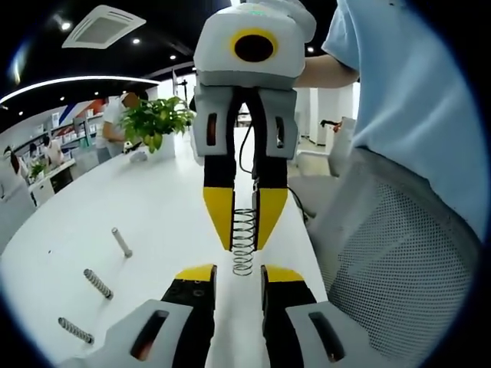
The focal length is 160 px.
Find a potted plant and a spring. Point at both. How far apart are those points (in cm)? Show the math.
Potted plant: at (154, 119), depth ≈ 57.1 cm
Spring: at (239, 237), depth ≈ 11.3 cm
Gap in the image plane ≈ 50.2 cm
Depth gap = 57.1 - 11.3 = 45.8 cm
Distance = √(gap in the image plane² + depth gap²) = √(50.2² + 45.8²) = 68.0 cm
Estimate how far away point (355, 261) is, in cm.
16.4
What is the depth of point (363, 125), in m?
0.173
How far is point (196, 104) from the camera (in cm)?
10.7
